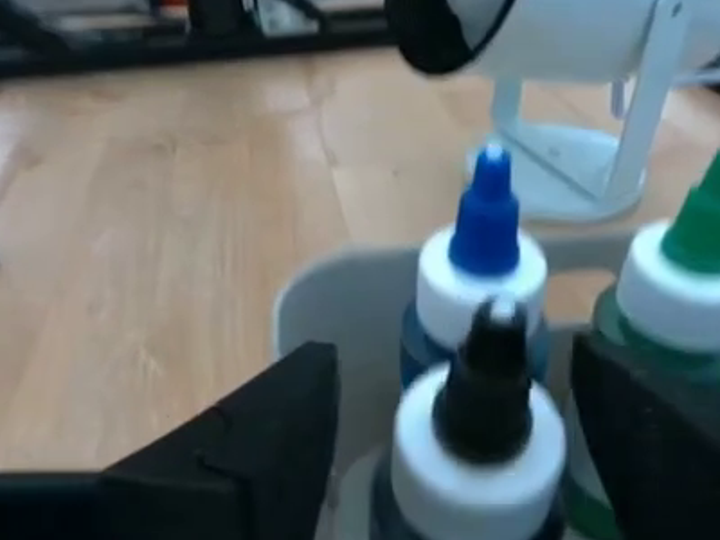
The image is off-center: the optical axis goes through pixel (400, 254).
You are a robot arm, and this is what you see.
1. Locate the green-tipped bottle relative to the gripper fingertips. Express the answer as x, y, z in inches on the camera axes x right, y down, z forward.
1.8, -0.3, 0.4
